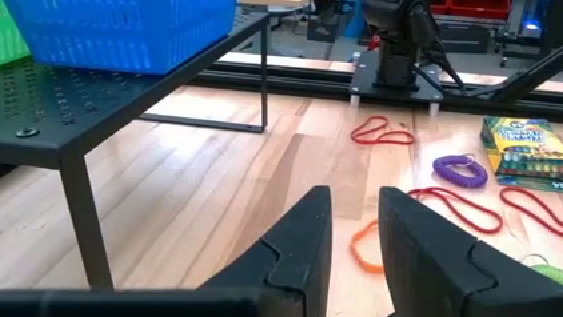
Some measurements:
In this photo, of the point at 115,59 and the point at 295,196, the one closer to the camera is the point at 115,59.
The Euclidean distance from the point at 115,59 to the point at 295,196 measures 7.8 inches.
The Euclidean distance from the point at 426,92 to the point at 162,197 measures 14.4 inches.
